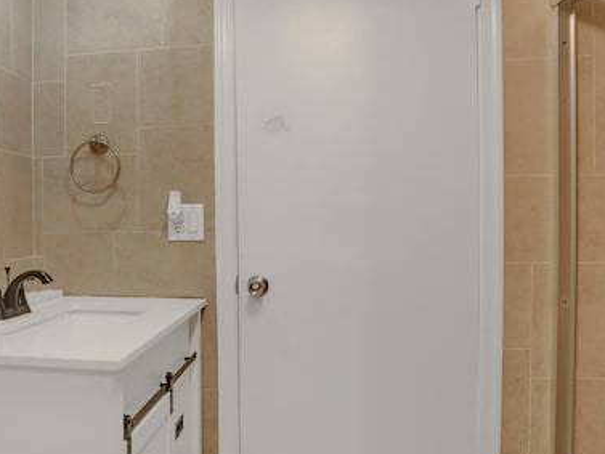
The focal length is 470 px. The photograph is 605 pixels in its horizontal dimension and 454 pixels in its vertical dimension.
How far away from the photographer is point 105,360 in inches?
33.9

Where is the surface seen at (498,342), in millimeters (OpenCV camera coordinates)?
(620, 379, 1659)

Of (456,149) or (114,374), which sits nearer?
(114,374)

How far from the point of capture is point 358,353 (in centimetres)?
166

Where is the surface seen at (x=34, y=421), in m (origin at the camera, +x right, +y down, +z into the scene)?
(-0.56, 0.40, 0.89)

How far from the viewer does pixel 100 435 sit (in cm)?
88

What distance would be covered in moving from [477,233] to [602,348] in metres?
0.50

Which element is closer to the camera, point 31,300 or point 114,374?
point 114,374

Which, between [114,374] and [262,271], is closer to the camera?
[114,374]

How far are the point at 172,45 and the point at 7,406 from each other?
1.30 m

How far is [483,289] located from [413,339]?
0.28 meters

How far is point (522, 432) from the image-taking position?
1.67 meters

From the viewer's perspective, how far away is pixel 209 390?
164 centimetres

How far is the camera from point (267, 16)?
1.65 m

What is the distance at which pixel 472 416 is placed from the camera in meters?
1.67

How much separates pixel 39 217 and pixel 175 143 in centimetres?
60

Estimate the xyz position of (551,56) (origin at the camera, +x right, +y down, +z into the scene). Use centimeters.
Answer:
(78, -55, 166)

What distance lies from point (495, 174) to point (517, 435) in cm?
86

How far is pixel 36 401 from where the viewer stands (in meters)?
0.89

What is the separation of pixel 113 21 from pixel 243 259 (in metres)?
1.00

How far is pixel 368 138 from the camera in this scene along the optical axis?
1.65 metres
